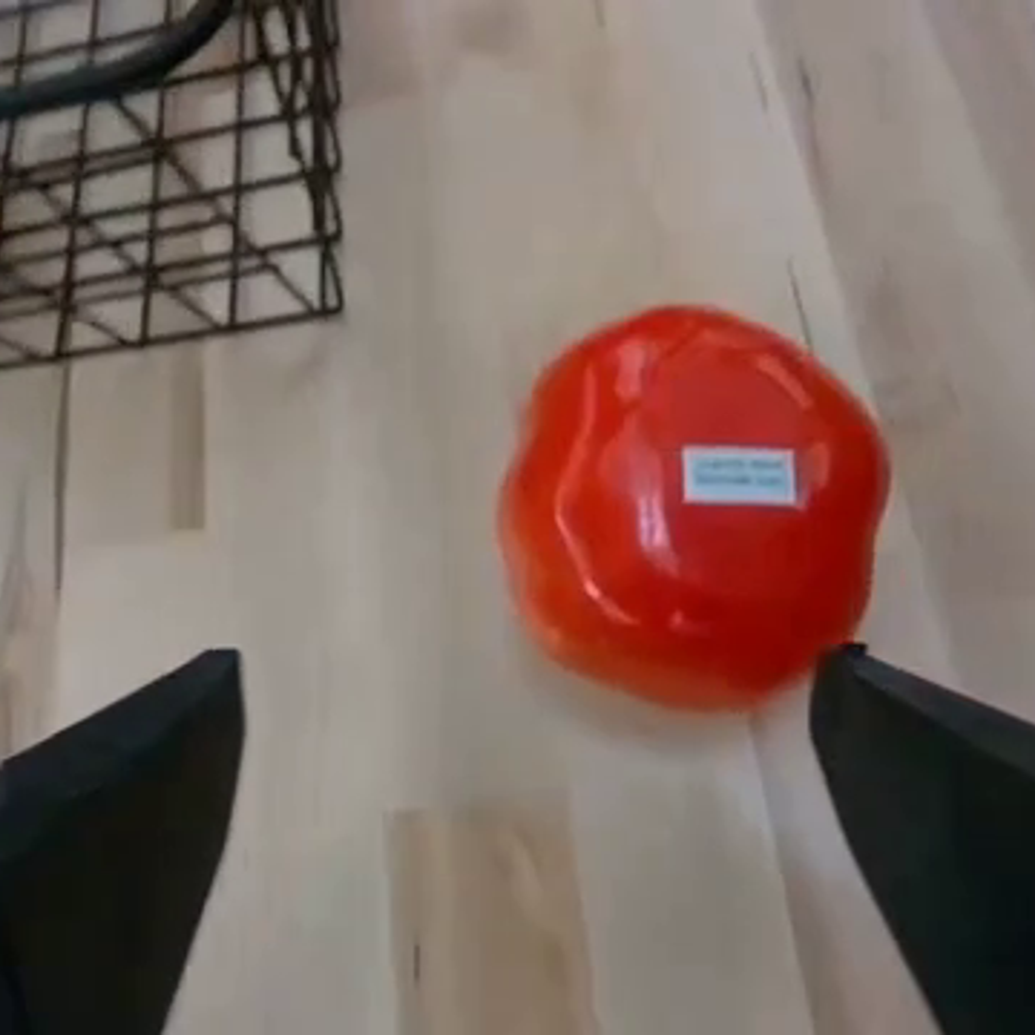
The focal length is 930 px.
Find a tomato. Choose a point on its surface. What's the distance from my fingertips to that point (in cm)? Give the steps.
Where the fingertips would meet: pixel (534, 689), depth ≈ 11.0 cm
Tomato: pixel (697, 504), depth ≈ 16.5 cm
Ahead = object depth - fingertip depth = 16.5 - 11.0 = 5.5 cm
Right of the fingertips ≈ 3.4 cm
Down from the fingertips ≈ -2.3 cm
Distance = sqrt(ahead^2 + right^2 + down^2) = sqrt(5.5^2 + 3.4^2 + (-2.3)^2) = 6.9 cm
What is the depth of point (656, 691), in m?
0.178
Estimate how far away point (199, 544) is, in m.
0.253
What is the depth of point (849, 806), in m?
0.098
